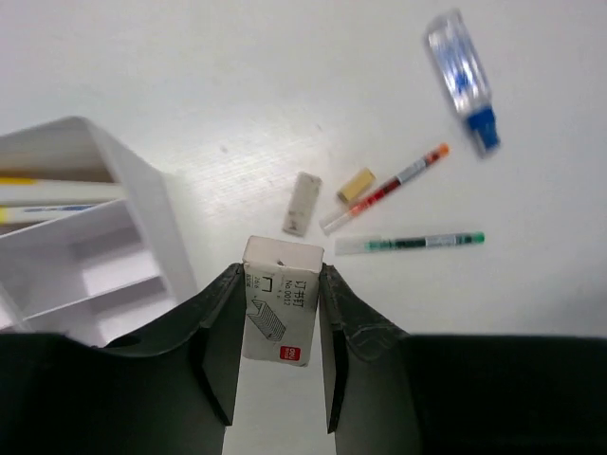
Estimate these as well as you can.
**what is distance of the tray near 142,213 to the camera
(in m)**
approx. 0.237 metres

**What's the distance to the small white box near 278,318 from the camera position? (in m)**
approx. 0.147 metres

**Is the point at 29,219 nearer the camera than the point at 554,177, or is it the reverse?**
the point at 29,219

